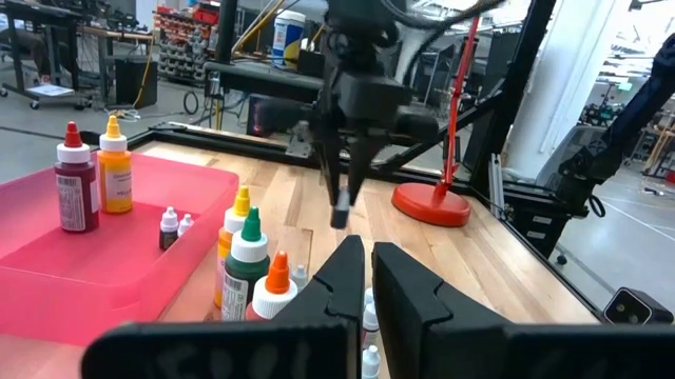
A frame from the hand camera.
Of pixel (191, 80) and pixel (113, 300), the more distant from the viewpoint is pixel (191, 80).
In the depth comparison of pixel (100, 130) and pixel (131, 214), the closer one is pixel (131, 214).
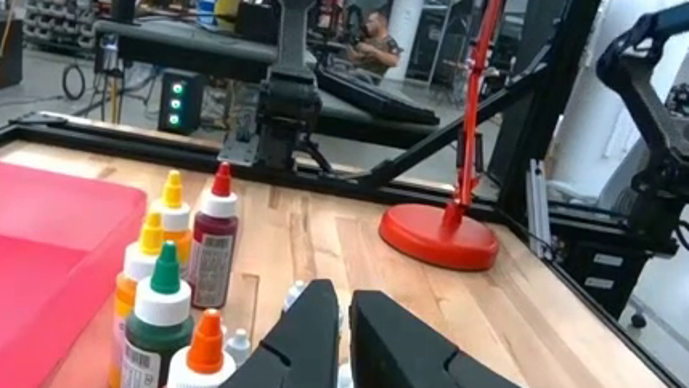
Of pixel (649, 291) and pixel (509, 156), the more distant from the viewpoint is pixel (649, 291).
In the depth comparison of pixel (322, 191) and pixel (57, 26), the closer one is pixel (322, 191).
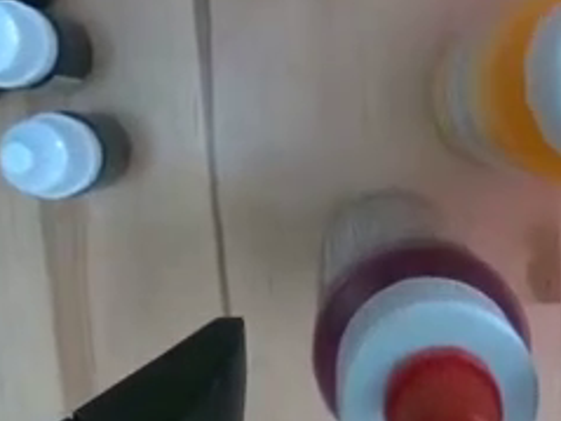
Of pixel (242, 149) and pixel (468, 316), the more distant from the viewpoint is pixel (242, 149).
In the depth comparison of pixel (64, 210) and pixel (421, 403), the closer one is pixel (421, 403).
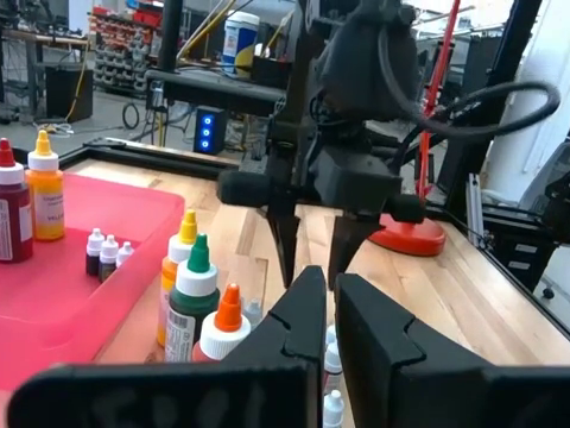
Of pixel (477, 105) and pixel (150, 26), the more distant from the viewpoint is pixel (150, 26).
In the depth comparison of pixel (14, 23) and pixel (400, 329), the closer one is pixel (400, 329).
